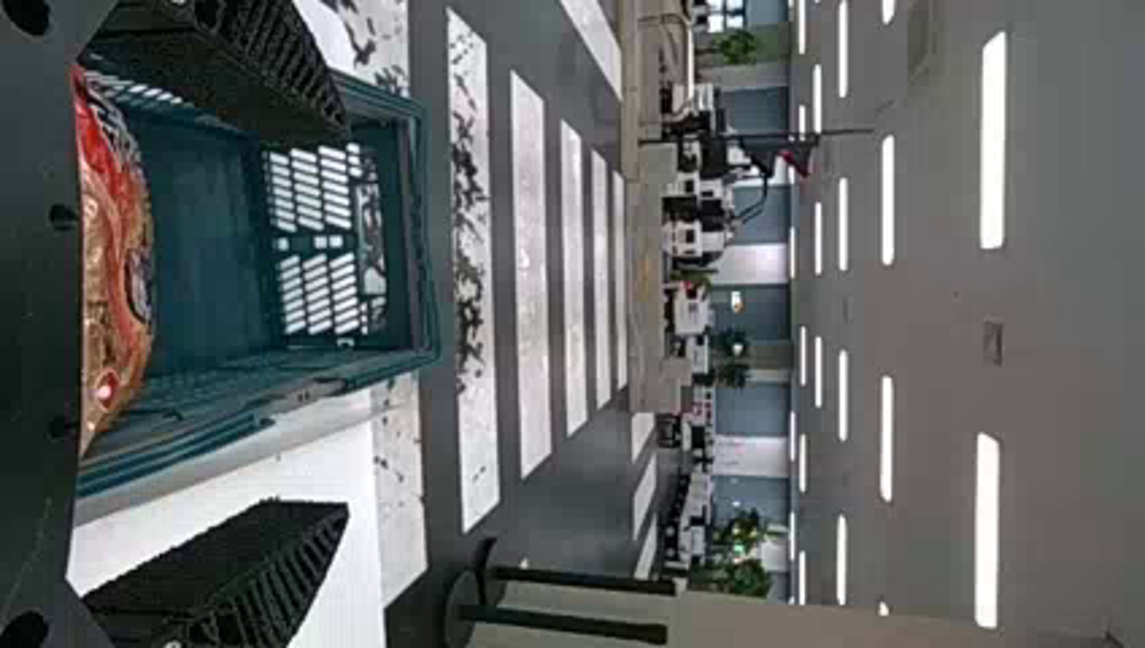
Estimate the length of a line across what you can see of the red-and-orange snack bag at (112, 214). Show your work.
Real span ≈ 13.2 cm
Edges: (111, 106), (116, 413)
Apparent span = √((116 - 111)² + (413 - 106)²) = 307 px
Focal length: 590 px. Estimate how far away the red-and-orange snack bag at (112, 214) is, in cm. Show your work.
Depth = focal length · real span / apparent span = 590 · 13.2 / 307 = 25.4 cm
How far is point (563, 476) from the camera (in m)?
4.08
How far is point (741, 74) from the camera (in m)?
13.43
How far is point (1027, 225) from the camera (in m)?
3.17
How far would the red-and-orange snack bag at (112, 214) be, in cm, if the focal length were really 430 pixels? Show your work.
Depth = focal length · real span / apparent span = 430 · 13.2 / 307 = 18.5 cm
